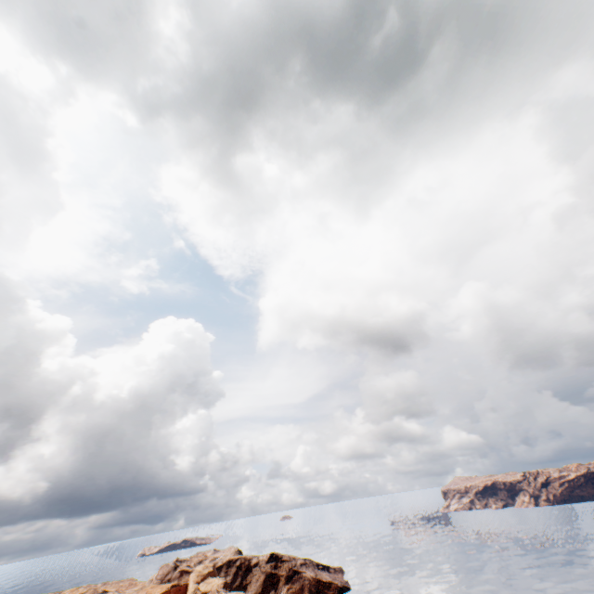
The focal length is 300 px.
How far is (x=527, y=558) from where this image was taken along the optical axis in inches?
3135

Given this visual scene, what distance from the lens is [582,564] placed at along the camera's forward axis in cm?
6969

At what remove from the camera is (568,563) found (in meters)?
71.6

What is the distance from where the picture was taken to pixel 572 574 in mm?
65625

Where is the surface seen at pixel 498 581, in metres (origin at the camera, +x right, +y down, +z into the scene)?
(46.05, 64.89, 67.75)

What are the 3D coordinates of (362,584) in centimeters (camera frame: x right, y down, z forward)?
(1753, 7695, 7956)

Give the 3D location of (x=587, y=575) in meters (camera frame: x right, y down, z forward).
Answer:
(62.21, 59.63, 63.50)

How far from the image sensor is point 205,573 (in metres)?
75.6

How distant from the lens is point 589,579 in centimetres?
6166

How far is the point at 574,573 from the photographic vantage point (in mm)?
65875

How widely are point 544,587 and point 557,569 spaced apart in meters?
13.3

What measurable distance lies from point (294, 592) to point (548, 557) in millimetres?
67078

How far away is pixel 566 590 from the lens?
58.5 meters

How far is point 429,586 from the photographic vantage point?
7131 centimetres
